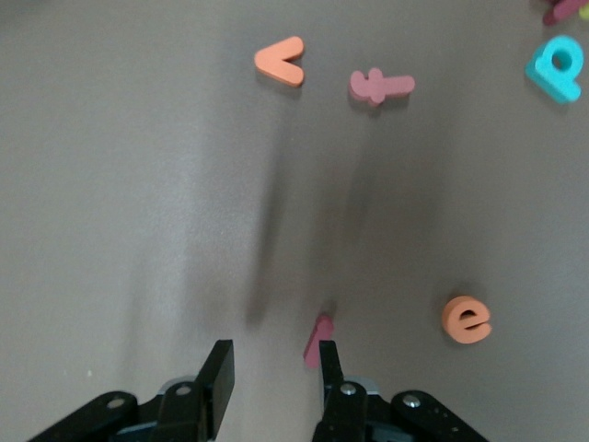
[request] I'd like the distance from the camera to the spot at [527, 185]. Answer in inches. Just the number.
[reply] 7.8
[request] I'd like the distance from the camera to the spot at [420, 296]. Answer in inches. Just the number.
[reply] 7.9
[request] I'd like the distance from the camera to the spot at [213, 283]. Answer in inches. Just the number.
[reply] 7.5
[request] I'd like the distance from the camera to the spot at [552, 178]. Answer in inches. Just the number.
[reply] 7.8
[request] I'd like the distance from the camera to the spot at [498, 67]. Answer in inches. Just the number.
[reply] 7.5
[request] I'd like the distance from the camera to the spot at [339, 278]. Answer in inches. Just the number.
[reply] 7.7
